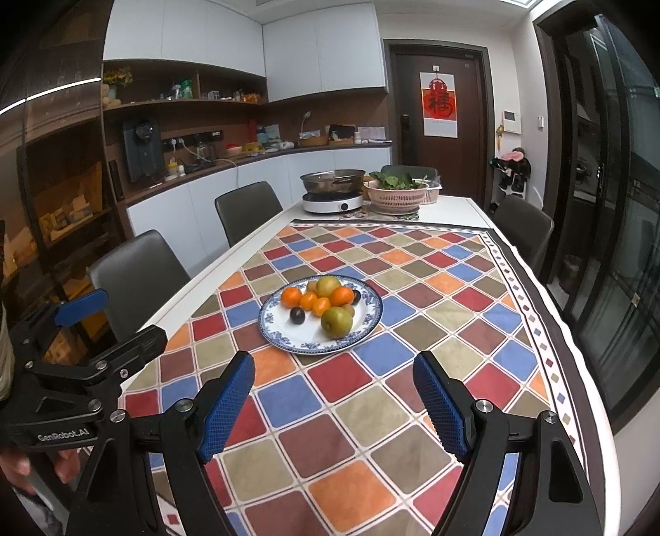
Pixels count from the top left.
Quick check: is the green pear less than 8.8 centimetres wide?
Yes
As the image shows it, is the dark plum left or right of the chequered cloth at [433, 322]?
left
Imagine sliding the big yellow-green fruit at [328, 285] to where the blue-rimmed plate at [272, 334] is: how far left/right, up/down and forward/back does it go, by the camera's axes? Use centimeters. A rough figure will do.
left: 9, down: 8, back: 5
